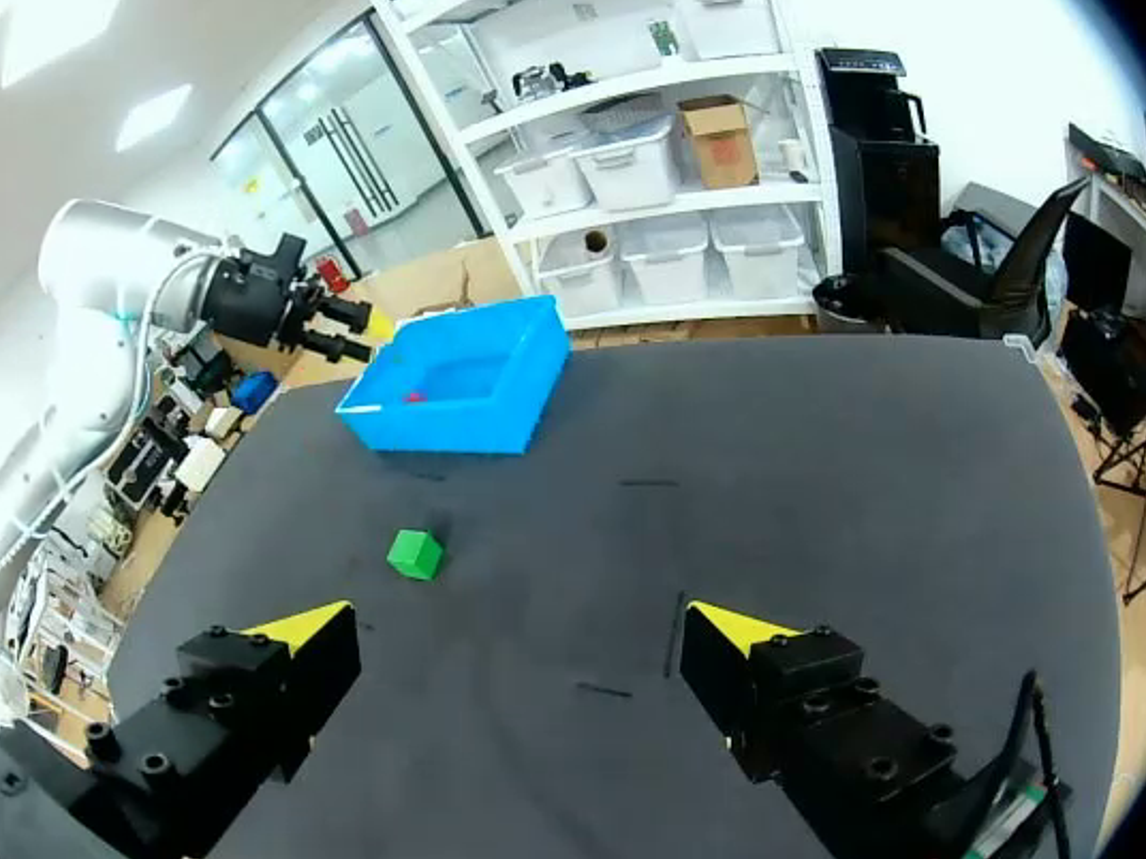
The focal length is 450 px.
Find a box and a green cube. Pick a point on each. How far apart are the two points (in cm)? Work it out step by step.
Box: at (460, 411), depth ≈ 38.9 cm
Green cube: at (415, 556), depth ≈ 34.4 cm
Offset across the image ≈ 12.2 cm
Depth offset = 38.9 - 34.4 = 4.5 cm
Total distance = √(offset across the image² + depth offset²) = √(12.2² + 4.5²) = 13.0 cm
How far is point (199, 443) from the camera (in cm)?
222.2
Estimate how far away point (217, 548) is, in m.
0.528
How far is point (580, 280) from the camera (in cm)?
154.0
